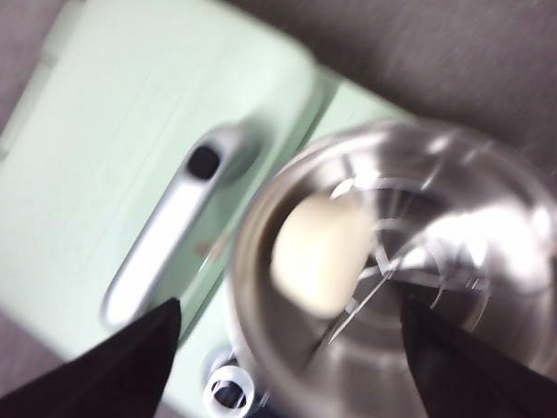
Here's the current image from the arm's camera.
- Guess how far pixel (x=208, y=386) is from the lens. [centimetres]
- Estimated at 26.7cm.
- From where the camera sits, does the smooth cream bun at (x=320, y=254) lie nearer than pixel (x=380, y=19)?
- Yes
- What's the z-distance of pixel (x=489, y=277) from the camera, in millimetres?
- Around 203mm.
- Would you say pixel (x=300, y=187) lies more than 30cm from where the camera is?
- No
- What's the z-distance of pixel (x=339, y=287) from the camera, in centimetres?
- Approximately 21.1cm.
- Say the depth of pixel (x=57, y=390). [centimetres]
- It's roughly 7.6cm from the lens.
